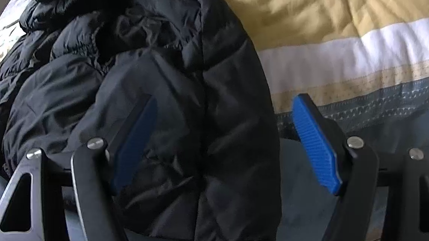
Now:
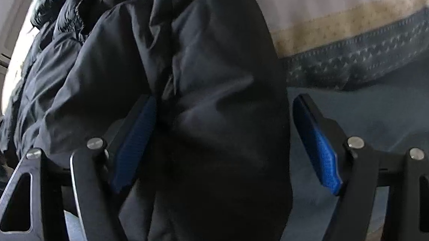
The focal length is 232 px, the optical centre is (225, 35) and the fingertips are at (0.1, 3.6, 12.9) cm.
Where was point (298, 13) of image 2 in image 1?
[286, 83]
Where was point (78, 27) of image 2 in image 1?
[91, 53]
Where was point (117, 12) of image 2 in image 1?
[148, 57]
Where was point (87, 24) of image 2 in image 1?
[102, 53]
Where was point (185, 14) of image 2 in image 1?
[216, 69]
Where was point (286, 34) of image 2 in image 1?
[276, 97]
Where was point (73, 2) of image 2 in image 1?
[88, 28]
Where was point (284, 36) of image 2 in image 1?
[274, 99]
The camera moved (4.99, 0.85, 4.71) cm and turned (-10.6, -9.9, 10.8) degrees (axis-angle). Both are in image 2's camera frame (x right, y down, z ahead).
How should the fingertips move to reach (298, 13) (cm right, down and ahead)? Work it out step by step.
In image 1: (286, 83)
Lens distortion: small
Corrected for the turn = (286, 83) rotated by (10.6, 9.9, -10.8) degrees = (334, 25)
Parallax in x = 334 − 298 = 36 px
Pixels from centre = 334 − 225 = 109 px
Depth = (focal length × move right − pixels from centre × move ahead) ÷ parallax = (232 × 4.99 − 109 × 4.71) ÷ 36 = (1157.68 − 513.39) ÷ 36 = 644.29 ÷ 36 = 17.9 cm
Right of the camera ≈ 6.0 cm
Down from the camera ≈ -1.8 cm
Offset = (right, down, depth) − fingertips = (6.0, -1.8, 17.9) − (0.1, 3.6, 12.9) = (5.9, -5.4, 5.0) cm
Between the fingers? no
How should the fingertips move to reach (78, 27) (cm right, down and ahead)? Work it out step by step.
In image 1: (91, 53)
Lens distortion: too large to triangulate
Estimated depth ≈ 21.9 cm
Right of the camera ≈ -16.3 cm
Down from the camera ≈ -0.9 cm
Offset = (right, down, depth) − fingertips = (-16.3, -0.9, 21.9) − (0.1, 3.6, 12.9) = (-16.4, -4.5, 9.0) cm
Between the fingers? no
